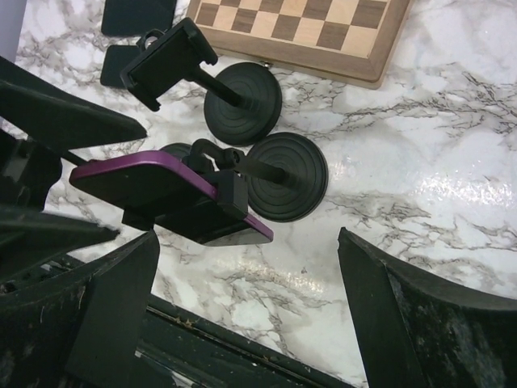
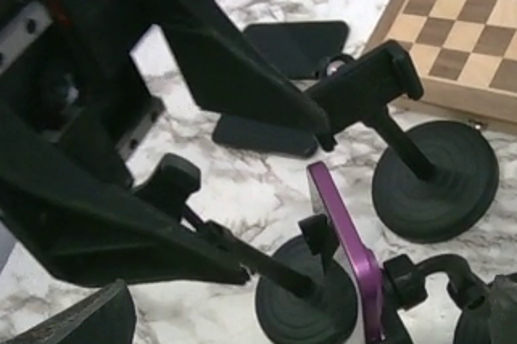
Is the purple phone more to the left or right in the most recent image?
right
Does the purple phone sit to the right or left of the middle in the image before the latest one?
left
